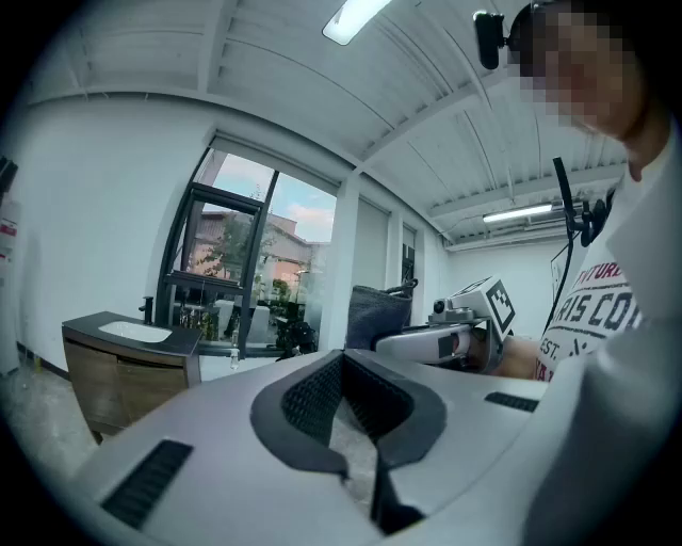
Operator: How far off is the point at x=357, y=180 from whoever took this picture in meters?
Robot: 2.01 meters
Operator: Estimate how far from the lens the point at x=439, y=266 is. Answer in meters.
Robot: 3.17 meters
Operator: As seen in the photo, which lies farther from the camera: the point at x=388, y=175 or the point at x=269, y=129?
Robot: the point at x=388, y=175
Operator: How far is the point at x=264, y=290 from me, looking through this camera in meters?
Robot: 1.56 meters
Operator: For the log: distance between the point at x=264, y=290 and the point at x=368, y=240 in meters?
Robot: 1.53 meters
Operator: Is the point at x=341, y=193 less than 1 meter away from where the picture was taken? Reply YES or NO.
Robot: NO
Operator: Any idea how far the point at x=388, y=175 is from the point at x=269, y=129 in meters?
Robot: 1.64 meters
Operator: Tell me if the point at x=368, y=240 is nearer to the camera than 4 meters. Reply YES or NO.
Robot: YES
